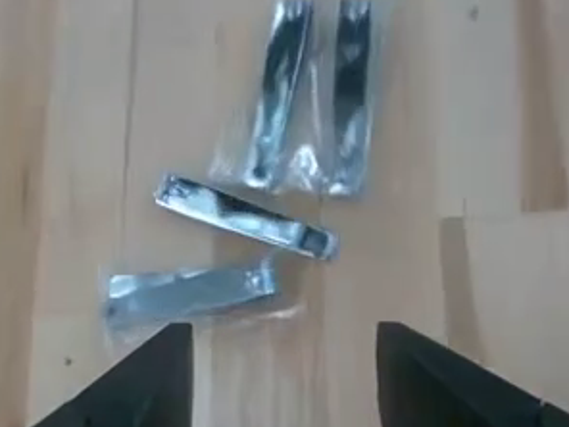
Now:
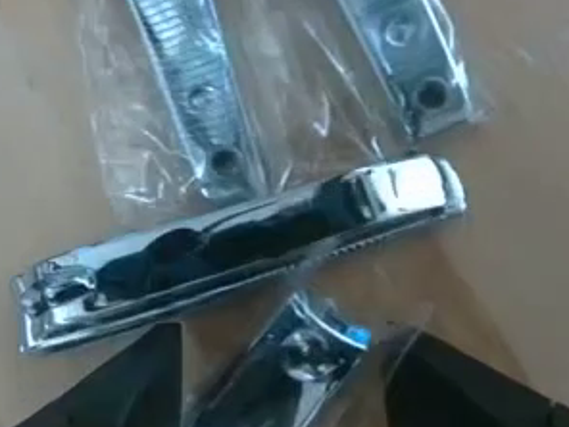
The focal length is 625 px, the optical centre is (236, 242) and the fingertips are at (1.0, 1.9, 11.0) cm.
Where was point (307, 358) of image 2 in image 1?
[255, 286]
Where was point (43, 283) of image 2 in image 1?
[171, 183]
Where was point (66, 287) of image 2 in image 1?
[178, 192]
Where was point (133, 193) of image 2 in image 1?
[219, 170]
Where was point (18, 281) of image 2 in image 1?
[164, 173]
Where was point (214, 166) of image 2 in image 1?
[253, 171]
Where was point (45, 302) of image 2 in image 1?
[167, 192]
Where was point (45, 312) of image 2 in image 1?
[166, 195]
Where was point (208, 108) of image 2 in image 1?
[265, 147]
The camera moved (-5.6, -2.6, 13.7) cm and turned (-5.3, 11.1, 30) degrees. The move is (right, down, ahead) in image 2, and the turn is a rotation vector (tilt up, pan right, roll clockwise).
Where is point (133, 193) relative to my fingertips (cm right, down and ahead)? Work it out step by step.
Same point in image 1: (219, 170)
Lens distortion: small
Corrected for the turn = (219, 170) rotated by (5.3, -11.1, -30) degrees = (49, 161)
Disparity in x = 49 − 133 = -84 px
Pixels from centre = 49 − 236 = -187 px
Depth = (focal length × move right − pixels from centre × move ahead) / disparity = (625 × (-5.6) − (-187) × 13.7) / (-84) = (-3500 − (-2561.9)) / (-84) = -938.1 / (-84) = 11.2 cm
Right of the camera = (x − centre x) × depth / focal length = (133 − 236) × 11.2 / 625 = -1.8 cm
Down from the camera = (y − centre y) × depth / focal length = (193 − 242) × 11.2 / 625 = -0.9 cm
Offset = (right, down, depth) − fingertips = (-1.8, -0.9, 11.2) − (1.0, 1.9, 11.0) = (-2.8, -2.8, 0.2) cm
Is that point where the fingertips would close? no
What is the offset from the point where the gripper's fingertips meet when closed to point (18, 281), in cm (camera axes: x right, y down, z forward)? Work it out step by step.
Same point in image 1: (164, 173)
Lens distortion: small
Corrected for the turn = (164, 173) rotated by (5.3, -11.1, -30) degrees = (-1, 192)
Disparity in y = 192 − 281 = -89 px
Pixels from centre = 192 − 242 = -50 px
Depth = (focal length × move down − pixels from centre × move ahead) / disparity = (625 × (-2.6) − (-50) × 13.7) / (-89) = (-1625 − (-685)) / (-89) = -940 / (-89) = 10.6 cm
Right of the camera = (x − centre x) × depth / focal length = (18 − 236) × 10.6 / 625 = -3.7 cm
Down from the camera = (y − centre y) × depth / focal length = (281 − 242) × 10.6 / 625 = 0.7 cm
Offset = (right, down, depth) − fingertips = (-3.7, 0.7, 10.6) − (1.0, 1.9, 11.0) = (-4.7, -1.2, -0.4) cm
Is that point where the fingertips would close? maybe
